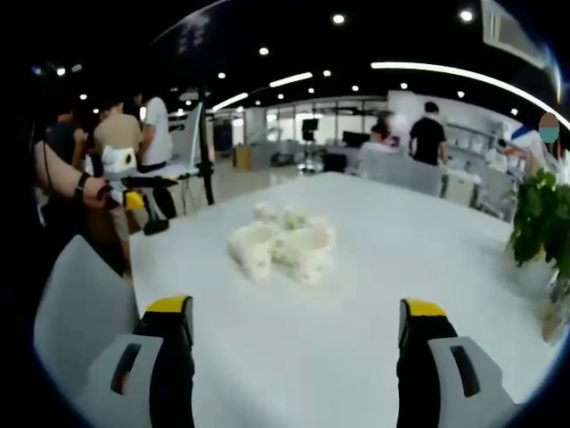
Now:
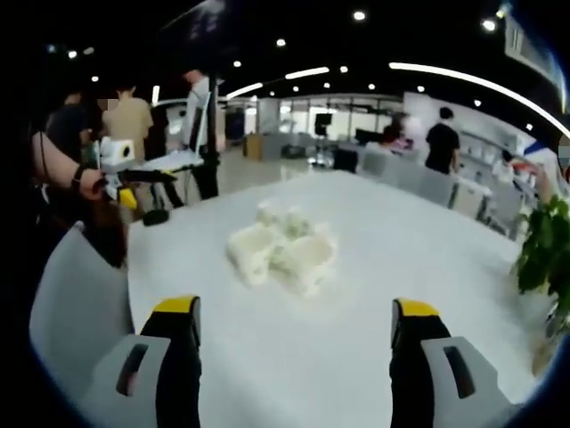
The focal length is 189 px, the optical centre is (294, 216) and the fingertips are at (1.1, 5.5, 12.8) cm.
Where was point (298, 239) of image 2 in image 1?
[297, 230]
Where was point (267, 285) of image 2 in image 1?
[271, 278]
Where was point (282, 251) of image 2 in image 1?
[283, 244]
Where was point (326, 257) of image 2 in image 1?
[324, 243]
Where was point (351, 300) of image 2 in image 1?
[351, 286]
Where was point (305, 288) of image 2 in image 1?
[306, 276]
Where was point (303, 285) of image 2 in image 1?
[304, 273]
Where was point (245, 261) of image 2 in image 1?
[249, 255]
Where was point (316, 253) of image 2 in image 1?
[314, 240]
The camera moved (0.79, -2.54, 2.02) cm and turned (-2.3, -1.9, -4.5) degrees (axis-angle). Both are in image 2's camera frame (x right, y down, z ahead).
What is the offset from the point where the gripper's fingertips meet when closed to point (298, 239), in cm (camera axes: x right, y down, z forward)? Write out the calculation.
Same point in image 1: (297, 230)
Lens distortion: small
Corrected for the turn = (297, 230) rotated by (2.3, 1.9, 4.5) degrees = (302, 223)
Disparity in y = 223 - 239 = -16 px
Pixels from centre = 223 - 216 = 7 px
Depth = (focal length * move down - pixels from centre * move ahead) / disparity = (189 * (-2.54) - 7 * 2.02) / (-16) = (-480.06 - 14.14) / (-16) = -494.2 / (-16) = 30.9 cm
Right of the camera = (x - centre x) * depth / focal length = (298 - 294) * 30.9 / 189 = 0.7 cm
Down from the camera = (y - centre y) * depth / focal length = (239 - 216) * 30.9 / 189 = 3.8 cm
From the fingertips = (right, down, depth) - fingertips = (0.7, 3.8, 30.9) - (1.1, 5.5, 12.8) = (-0.4, -1.7, 18.1) cm
Is that point where the fingertips would close? no
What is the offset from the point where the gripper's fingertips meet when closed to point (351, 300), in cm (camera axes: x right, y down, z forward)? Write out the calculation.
Same point in image 1: (351, 286)
Lens distortion: too large to triangulate
Estimated depth: about 29.8 cm
Right of the camera: about 10.0 cm
Down from the camera: about 14.6 cm
From the fingertips = (right, down, depth) - fingertips = (10.0, 14.6, 29.8) - (1.1, 5.5, 12.8) = (8.9, 9.1, 17.0) cm
Is that point where the fingertips would close? no
